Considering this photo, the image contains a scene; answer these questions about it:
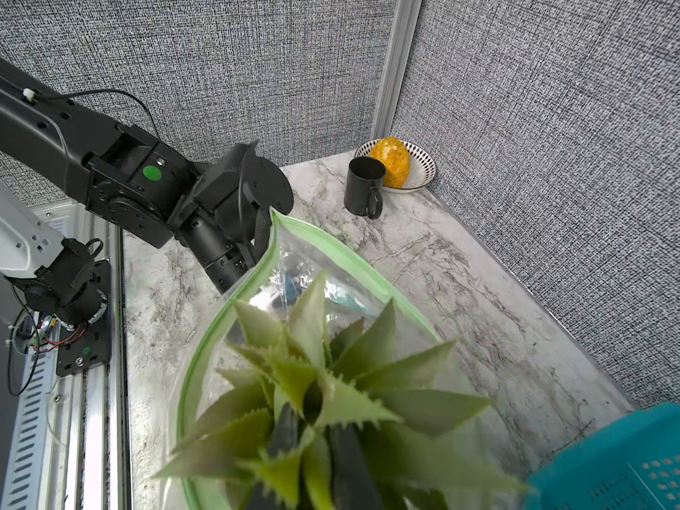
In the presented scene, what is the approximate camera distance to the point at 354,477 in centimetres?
6.7

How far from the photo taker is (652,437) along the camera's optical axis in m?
0.420

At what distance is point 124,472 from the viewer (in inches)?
14.82

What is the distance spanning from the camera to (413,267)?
635 mm

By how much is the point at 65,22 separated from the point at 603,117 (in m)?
0.882

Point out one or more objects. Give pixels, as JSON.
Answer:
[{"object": "green crown leaves", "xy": [315, 385]}]

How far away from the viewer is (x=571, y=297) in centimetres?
59.0

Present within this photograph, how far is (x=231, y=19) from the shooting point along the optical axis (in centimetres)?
57.9

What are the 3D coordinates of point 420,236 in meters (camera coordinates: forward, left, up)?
(0.692, -0.178, 0.040)

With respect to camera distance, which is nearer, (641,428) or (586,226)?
(641,428)

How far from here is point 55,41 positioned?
18.67 inches

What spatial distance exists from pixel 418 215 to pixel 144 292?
1.976ft

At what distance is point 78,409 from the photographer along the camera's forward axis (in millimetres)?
399

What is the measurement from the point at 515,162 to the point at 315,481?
0.695 metres

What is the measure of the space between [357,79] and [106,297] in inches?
29.46

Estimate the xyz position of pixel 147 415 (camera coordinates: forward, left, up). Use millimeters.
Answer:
(409, 276, -215)

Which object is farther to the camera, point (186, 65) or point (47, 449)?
point (186, 65)

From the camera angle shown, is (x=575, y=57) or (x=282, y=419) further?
(x=575, y=57)
